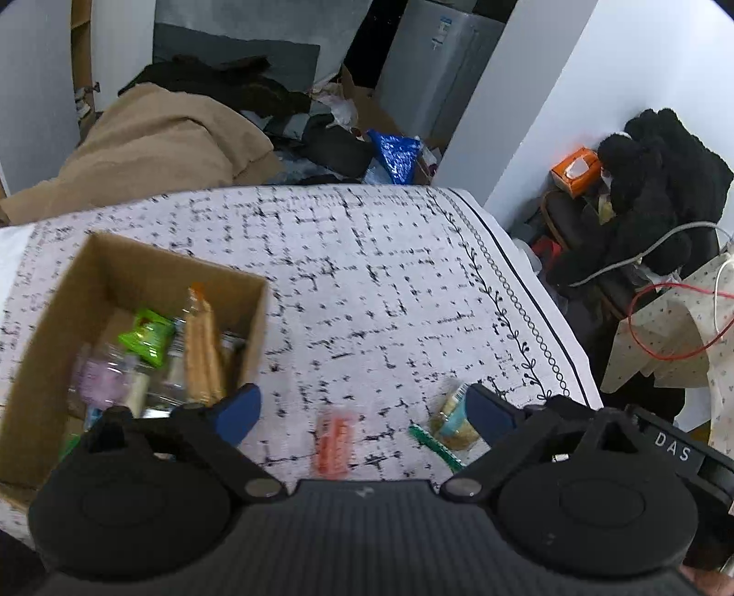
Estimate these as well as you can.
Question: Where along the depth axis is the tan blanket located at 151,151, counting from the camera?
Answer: 0.470 m

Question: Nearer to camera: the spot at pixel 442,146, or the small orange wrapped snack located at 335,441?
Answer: the small orange wrapped snack located at 335,441

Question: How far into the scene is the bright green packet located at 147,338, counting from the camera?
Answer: 0.229 m

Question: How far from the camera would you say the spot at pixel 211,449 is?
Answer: 0.068 m

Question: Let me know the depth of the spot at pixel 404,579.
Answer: 0.037 m

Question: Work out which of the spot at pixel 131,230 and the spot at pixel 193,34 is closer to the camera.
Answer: the spot at pixel 131,230

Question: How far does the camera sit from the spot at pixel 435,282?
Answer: 0.402 m

